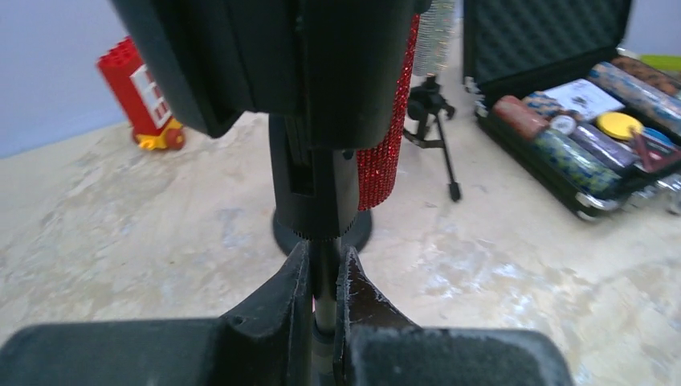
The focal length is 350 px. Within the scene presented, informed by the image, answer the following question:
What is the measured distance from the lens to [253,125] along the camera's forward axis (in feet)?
1.62

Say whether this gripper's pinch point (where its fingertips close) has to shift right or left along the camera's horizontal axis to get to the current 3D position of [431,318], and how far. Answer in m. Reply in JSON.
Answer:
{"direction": "right", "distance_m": 0.086}

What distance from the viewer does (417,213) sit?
0.39 m

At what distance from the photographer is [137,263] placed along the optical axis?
1.157ft

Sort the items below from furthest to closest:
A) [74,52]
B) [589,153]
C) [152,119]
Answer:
[74,52] > [152,119] > [589,153]

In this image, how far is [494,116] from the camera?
454mm

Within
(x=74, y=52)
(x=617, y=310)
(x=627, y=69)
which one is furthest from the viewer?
(x=627, y=69)

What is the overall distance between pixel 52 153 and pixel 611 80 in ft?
2.58

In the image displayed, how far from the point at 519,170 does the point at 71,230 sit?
53.2cm

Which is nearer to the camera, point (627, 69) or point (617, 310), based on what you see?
point (617, 310)

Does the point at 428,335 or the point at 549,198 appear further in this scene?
the point at 549,198

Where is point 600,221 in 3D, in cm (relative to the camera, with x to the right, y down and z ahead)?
(28.4, 2.9, 38.1)

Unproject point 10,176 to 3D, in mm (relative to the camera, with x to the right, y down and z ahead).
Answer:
(-426, -25, 434)

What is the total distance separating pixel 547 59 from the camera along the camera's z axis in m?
0.51

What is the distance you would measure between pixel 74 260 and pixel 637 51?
946 millimetres

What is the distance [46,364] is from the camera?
0.101 feet

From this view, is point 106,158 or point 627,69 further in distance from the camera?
point 627,69

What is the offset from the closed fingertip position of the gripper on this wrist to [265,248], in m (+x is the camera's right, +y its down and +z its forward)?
(-0.077, 0.031, 0.215)

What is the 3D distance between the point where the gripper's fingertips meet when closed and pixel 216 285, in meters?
0.23

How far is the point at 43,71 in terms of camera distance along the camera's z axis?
0.45 meters

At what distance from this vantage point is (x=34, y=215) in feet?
1.29

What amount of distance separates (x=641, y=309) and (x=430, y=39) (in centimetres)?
31.3

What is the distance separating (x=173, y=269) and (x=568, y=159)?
0.45 m

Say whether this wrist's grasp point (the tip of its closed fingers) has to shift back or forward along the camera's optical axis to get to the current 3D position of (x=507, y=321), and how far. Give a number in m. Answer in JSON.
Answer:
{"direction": "forward", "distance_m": 0.163}

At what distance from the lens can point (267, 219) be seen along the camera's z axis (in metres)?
0.39

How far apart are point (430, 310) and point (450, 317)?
0.02m

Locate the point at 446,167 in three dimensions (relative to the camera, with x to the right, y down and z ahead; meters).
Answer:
(0.116, -0.032, 0.396)
